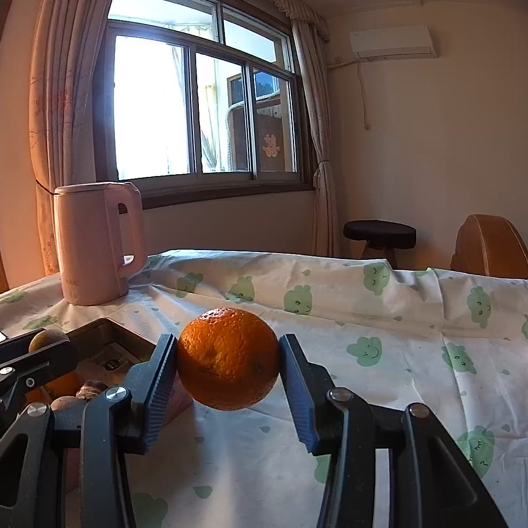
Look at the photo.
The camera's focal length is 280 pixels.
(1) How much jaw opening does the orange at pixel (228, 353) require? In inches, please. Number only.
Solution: 1.7
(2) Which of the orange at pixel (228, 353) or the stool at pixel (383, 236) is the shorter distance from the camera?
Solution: orange
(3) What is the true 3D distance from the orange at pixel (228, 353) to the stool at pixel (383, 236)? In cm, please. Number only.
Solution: 200.0
